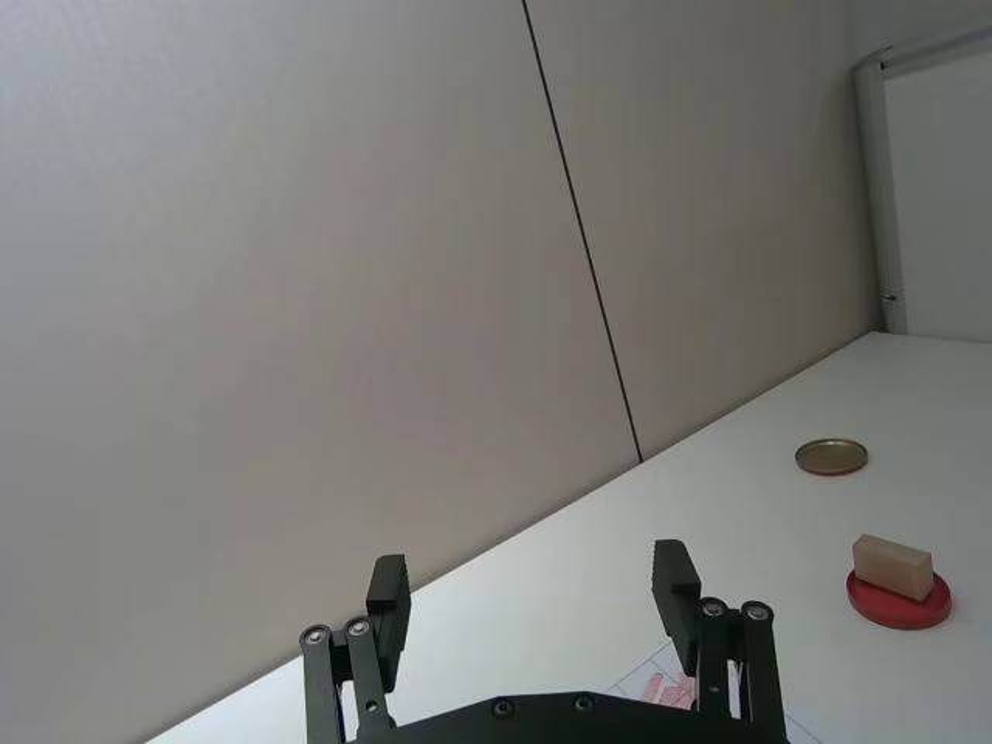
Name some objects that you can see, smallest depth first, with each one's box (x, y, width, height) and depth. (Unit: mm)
- wooden block: [852, 535, 81, 66]; 401 mm
- red round lid: [846, 572, 106, 57]; 406 mm
- white paper sheet: [604, 642, 221, 102]; 411 mm
- gold metal lid: [795, 439, 73, 37]; 592 mm

